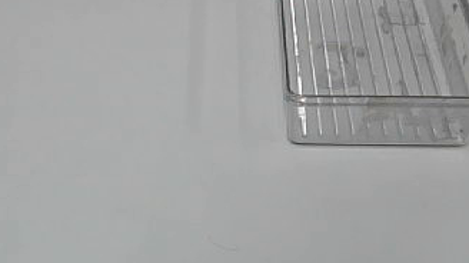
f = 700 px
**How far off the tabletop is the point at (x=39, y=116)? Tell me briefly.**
It's 0 millimeters up.

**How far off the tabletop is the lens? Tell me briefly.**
It's 356 millimeters up.

